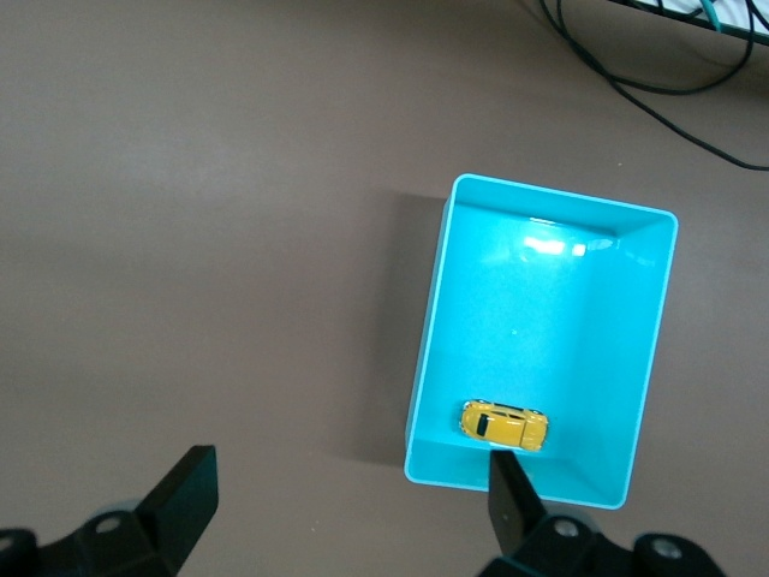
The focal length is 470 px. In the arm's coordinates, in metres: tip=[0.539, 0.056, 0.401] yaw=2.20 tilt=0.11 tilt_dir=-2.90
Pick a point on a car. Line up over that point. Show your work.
Car: at (505, 424)
Spot straight below the gripper: (361, 335)
Error right in the picture: about 0.168 m
Error up in the picture: about -0.107 m
Picture right, in the arm's axes = (cos(yaw), sin(yaw)) = (cos(2.20), sin(2.20)) = (-0.589, 0.808)
Picture up, in the arm's axes = (-sin(yaw), cos(yaw)) = (-0.808, -0.589)
Move = error right * picture right + error up * picture up = 0.168 * (-0.589, 0.808) + (-0.107) * (-0.808, -0.589) = (-0.012, 0.199) m
Target = tip + move = (0.539, 0.056) + (-0.012, 0.199) = (0.527, 0.255) m
Length of the move = sqrt((-0.012)^2 + 0.199^2) = 0.199 m
Lined up already (within 0.02 m)? 0.199 >= 0.02, so no
